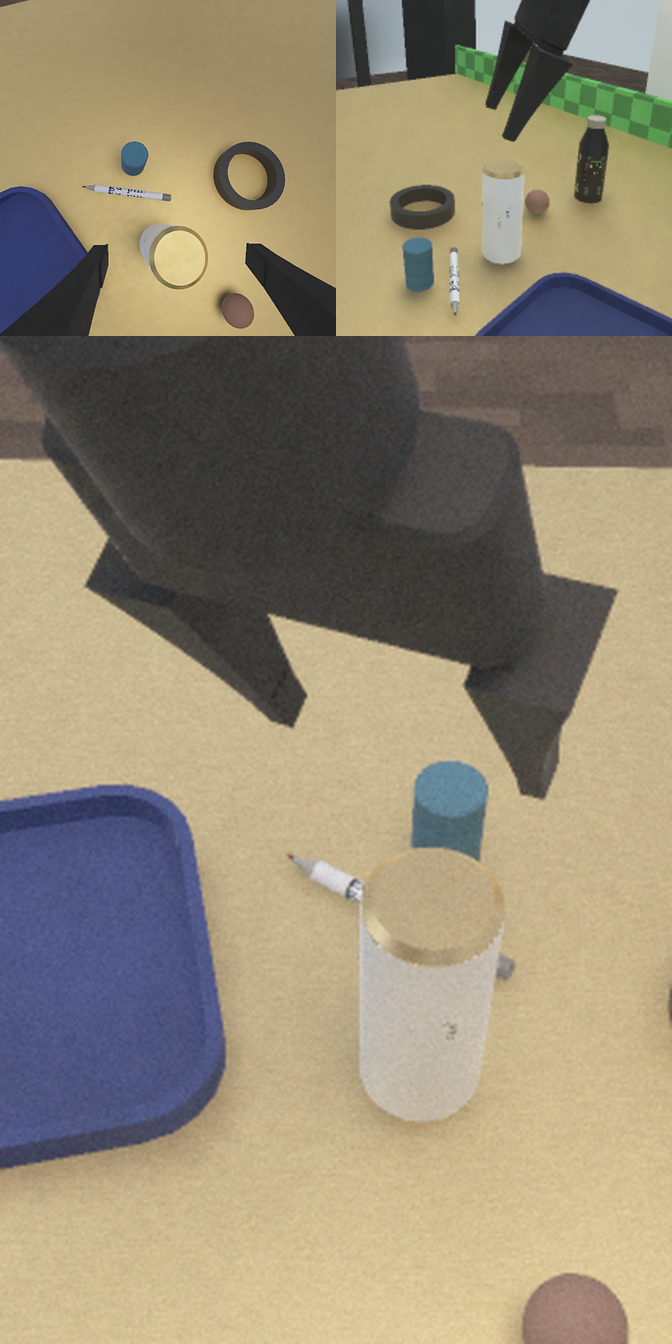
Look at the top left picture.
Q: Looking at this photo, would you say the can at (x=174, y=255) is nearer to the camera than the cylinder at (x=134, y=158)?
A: Yes
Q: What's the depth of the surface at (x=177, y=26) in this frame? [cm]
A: Maybe 42.2cm.
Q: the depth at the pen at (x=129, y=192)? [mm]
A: Approximately 333mm.
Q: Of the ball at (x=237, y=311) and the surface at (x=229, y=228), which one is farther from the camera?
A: The surface at (x=229, y=228), I'd say.
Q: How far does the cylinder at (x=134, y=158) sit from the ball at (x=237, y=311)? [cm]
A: It's about 22.7cm.
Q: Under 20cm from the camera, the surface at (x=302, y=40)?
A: No
